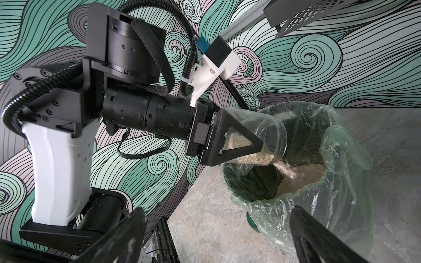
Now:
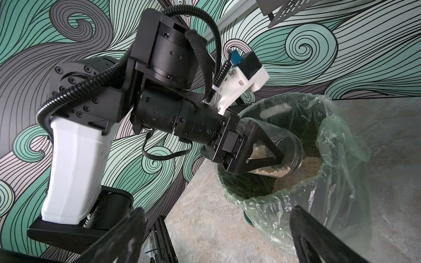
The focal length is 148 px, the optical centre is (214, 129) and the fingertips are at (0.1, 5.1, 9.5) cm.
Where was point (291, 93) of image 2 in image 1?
[296, 102]
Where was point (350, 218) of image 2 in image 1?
[351, 223]
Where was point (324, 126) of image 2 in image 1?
[328, 134]
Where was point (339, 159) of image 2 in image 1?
[341, 166]
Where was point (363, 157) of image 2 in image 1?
[365, 165]
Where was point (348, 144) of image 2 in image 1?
[350, 153]
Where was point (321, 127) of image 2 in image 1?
[325, 135]
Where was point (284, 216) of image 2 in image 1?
[288, 219]
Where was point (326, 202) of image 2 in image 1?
[328, 207]
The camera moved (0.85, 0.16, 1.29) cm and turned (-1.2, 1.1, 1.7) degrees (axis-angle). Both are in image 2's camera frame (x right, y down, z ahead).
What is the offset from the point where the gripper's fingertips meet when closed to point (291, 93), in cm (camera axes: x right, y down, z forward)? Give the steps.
Match in image 1: (296, 102)
Lens distortion: small
Corrected for the turn = (296, 102) rotated by (1.2, -1.1, -1.7) degrees = (292, 97)
Parallax in y = 97 - 93 = 4 px, too small to triangulate
Depth ~ 25.6 cm
Right of the camera ~ 13.3 cm
Down from the camera ~ -5.8 cm
From the fingertips = (right, down, depth) - fingertips = (13.3, -5.8, 25.6) - (0.1, 5.1, 9.5) = (13.2, -10.9, 16.1) cm
Would closing now pinch that exact spot? no
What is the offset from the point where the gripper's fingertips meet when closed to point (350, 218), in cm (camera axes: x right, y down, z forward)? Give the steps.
Match in image 1: (351, 223)
Lens distortion: small
Corrected for the turn = (351, 223) rotated by (1.2, -1.1, -1.7) degrees = (347, 213)
Parallax in y = 213 - 218 = -5 px, too small to triangulate
Depth ~ 16.0 cm
Right of the camera ~ 14.7 cm
Down from the camera ~ 9.0 cm
From the fingertips = (right, down, depth) - fingertips = (14.7, 9.0, 16.0) - (0.1, 5.1, 9.5) = (14.6, 3.9, 6.5) cm
Would closing now pinch that exact spot? no
